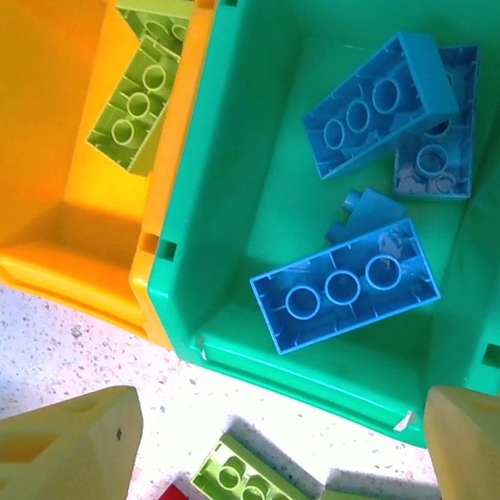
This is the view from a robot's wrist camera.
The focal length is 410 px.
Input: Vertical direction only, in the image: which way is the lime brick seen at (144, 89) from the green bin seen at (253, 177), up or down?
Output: up
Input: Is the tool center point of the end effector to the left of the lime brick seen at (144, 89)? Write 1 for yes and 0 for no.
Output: 0
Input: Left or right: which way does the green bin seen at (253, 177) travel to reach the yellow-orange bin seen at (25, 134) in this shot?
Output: left
